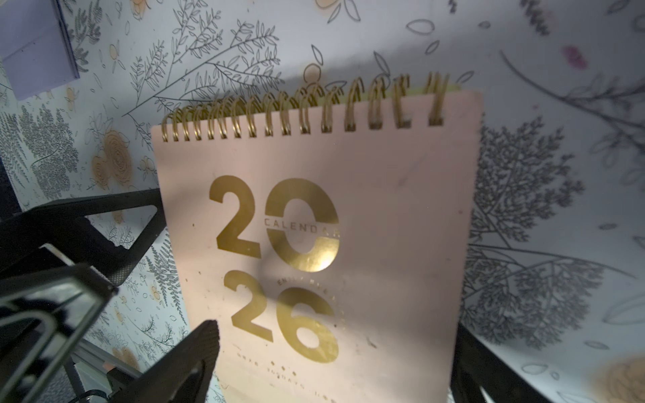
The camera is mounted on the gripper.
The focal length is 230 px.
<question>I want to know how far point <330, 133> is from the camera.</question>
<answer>About 2.9 inches</answer>
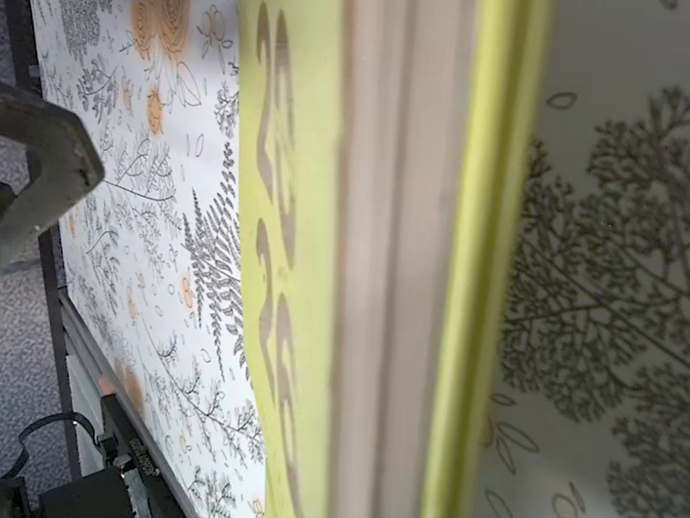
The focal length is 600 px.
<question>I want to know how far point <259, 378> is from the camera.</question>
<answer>About 8.0 inches</answer>
